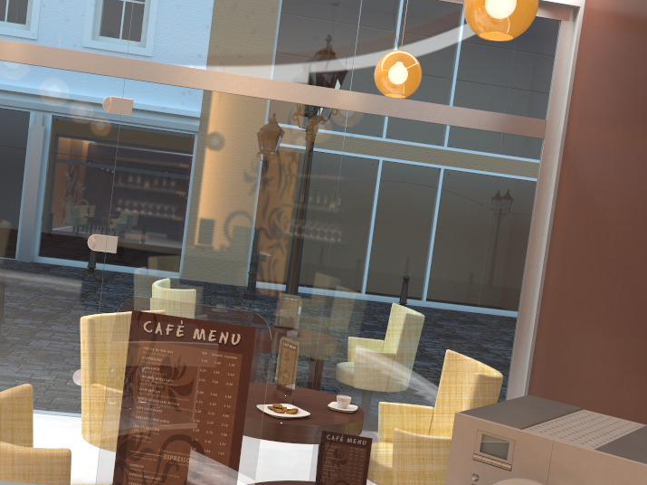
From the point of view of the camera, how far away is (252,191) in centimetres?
594

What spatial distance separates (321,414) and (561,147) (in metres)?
3.19

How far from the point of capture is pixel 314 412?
413 centimetres

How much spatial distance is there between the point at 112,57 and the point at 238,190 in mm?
1298

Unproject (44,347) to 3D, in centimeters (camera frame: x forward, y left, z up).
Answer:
(578, 203, -76)

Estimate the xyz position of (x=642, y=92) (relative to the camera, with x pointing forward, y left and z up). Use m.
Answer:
(5.12, -2.00, 0.94)

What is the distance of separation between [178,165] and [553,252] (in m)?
2.88

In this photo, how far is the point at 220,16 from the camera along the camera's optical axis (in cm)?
586

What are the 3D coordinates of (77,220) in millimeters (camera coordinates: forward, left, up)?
(5776, 1781, 160)

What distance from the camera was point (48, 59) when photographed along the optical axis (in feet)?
18.7

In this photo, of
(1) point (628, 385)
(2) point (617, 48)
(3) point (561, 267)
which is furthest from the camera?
(3) point (561, 267)

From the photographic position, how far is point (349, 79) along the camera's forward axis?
601 centimetres

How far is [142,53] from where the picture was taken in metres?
5.79

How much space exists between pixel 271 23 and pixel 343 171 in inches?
47.1

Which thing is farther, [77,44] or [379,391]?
[379,391]

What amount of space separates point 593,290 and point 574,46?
1948mm

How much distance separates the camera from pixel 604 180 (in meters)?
5.46

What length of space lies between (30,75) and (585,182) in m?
4.01

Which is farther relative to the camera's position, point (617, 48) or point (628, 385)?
point (617, 48)

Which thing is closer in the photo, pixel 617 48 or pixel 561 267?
pixel 617 48

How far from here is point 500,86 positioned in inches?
243

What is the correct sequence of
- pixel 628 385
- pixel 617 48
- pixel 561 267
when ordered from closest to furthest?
pixel 628 385 < pixel 617 48 < pixel 561 267

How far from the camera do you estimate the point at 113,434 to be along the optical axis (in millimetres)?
1276
